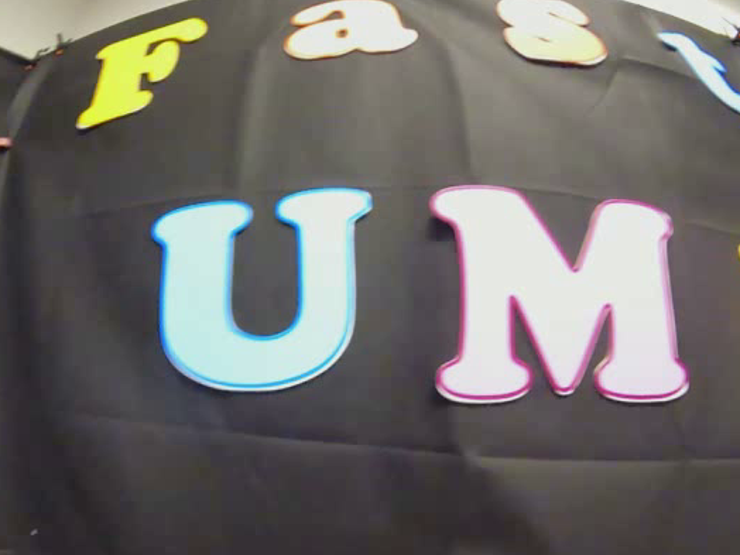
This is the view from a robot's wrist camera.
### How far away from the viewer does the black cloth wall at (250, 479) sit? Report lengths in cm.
Roughly 51.5cm.

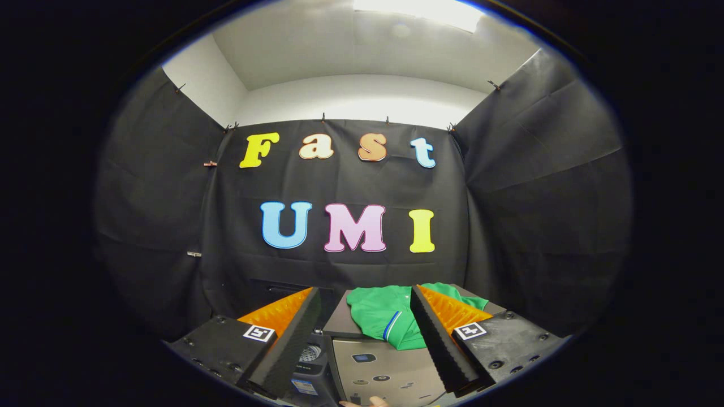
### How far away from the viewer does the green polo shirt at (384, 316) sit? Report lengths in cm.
Roughly 31.4cm.

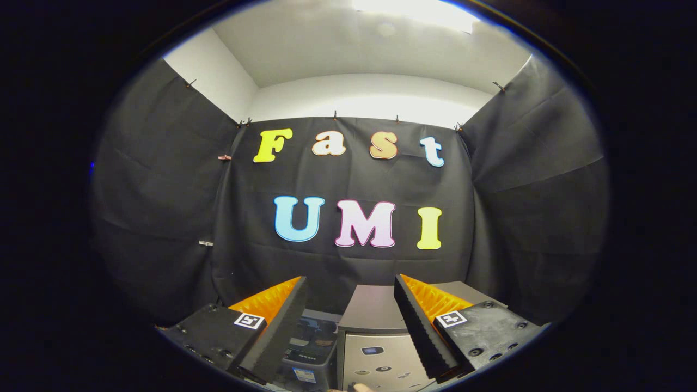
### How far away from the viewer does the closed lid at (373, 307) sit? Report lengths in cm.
Roughly 34.3cm.

